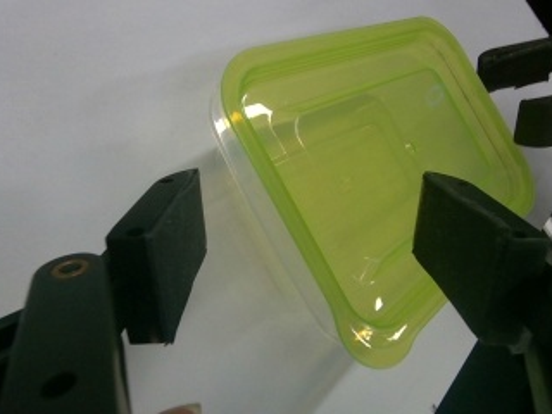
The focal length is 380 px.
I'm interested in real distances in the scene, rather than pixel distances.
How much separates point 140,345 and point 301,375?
0.216 feet

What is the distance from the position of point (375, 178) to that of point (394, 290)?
60mm

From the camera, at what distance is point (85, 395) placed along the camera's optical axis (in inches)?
1.82

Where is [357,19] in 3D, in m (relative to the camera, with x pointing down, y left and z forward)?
(-0.124, -0.054, 0.245)

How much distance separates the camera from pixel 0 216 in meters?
0.123

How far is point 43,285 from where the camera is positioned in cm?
6.6

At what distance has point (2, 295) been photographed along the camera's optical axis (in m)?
0.117

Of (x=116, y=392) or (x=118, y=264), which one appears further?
(x=118, y=264)

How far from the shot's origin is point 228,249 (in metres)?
0.156

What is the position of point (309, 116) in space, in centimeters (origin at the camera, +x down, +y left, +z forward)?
(-4.6, -1.7, 18.9)

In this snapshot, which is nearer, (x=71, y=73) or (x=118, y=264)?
(x=118, y=264)

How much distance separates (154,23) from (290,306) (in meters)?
0.141

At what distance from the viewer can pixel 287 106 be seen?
185mm

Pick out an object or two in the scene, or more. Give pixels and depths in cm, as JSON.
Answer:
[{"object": "lime-green lid", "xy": [370, 164], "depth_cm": 20.3}]

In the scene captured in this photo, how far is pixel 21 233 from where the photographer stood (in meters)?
0.124

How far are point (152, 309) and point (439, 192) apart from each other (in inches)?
3.00

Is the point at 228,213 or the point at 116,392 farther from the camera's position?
the point at 228,213

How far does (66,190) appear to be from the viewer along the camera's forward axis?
0.440 feet
